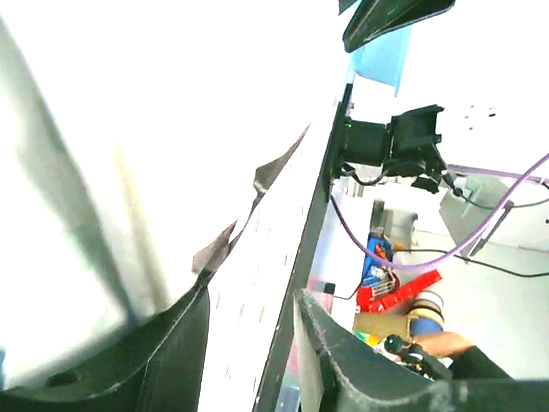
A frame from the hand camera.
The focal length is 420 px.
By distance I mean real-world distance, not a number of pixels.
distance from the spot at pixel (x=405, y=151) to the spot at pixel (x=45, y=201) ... 54.4 centimeters
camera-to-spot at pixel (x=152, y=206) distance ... 9.6 centimeters
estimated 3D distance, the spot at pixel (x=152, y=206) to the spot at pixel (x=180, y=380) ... 4.2 centimeters
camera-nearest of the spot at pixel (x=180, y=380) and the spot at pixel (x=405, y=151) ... the spot at pixel (x=180, y=380)
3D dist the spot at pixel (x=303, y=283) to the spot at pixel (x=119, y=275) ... 43.5 centimeters
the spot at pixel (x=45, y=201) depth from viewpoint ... 7.4 centimeters
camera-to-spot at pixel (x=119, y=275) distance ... 10.3 centimeters
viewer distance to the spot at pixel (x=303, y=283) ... 52.3 centimeters
